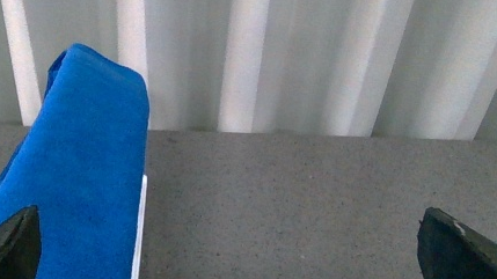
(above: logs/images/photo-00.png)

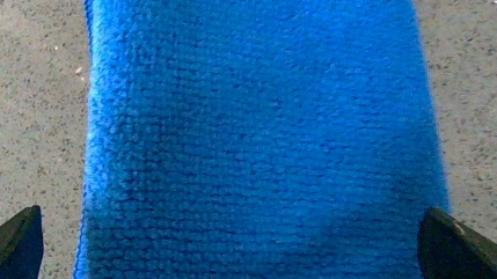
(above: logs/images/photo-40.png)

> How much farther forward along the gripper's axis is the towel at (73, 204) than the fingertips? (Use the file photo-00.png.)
Only counting the approach direction, the towel at (73, 204) is forward of the fingertip plane by 178 millimetres.
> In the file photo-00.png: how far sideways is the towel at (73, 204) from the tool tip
The left/right gap between the gripper fingers and the towel at (73, 204) measures 85 millimetres left.
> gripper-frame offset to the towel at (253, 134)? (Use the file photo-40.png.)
My fingers reach the towel at (253, 134) once I move 8 millimetres right, 13 millimetres up and 17 millimetres forward.
